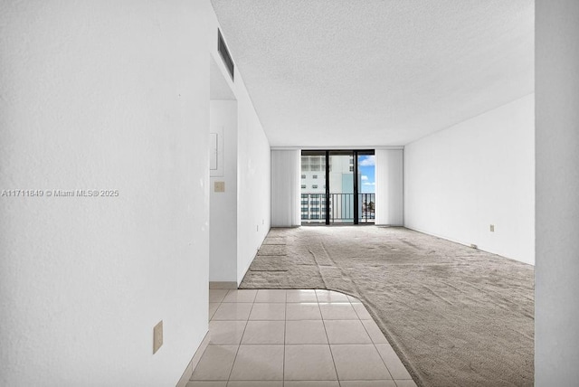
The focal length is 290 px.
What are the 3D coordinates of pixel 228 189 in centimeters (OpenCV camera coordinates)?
(-71, -5, 334)

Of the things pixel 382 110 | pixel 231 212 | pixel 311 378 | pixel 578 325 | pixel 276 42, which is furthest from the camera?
pixel 382 110

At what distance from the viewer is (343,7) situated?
2260 mm

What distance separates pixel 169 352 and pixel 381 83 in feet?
12.4

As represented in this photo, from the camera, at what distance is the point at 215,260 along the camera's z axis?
3.26 metres

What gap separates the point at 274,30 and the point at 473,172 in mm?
4888

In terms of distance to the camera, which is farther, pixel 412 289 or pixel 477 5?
pixel 412 289

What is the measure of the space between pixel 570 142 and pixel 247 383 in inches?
74.1

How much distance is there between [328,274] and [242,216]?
1.35 m

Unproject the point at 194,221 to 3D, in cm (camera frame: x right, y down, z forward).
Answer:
(-59, 17, 179)

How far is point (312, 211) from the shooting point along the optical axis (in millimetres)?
10422

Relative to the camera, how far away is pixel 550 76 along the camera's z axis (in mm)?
1157

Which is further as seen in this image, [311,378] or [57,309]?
[311,378]

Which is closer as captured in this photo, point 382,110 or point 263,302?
point 263,302

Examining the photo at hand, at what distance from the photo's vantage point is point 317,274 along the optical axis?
12.3 feet

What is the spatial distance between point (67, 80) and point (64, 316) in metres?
0.64

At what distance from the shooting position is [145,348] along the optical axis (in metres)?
1.15

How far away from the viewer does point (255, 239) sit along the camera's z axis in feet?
16.6

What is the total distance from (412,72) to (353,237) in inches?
168

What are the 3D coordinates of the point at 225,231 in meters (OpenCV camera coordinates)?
(-0.72, 0.43, 3.28)

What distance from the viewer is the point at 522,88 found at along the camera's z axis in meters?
4.05

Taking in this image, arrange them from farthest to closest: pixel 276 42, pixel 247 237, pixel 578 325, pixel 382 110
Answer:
pixel 382 110, pixel 247 237, pixel 276 42, pixel 578 325

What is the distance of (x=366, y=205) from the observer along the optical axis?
1027cm
